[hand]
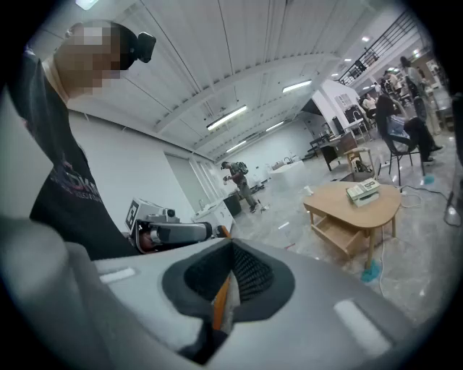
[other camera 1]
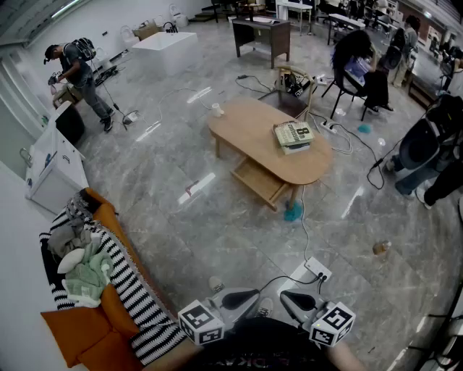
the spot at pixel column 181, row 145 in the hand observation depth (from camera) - 2.97 m
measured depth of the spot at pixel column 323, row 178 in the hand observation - 2.33 m
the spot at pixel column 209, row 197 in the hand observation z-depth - 3.84 m
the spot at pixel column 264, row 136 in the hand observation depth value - 4.64 m
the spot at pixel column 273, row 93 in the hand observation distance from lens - 2.85 m
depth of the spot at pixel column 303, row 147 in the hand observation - 4.42 m
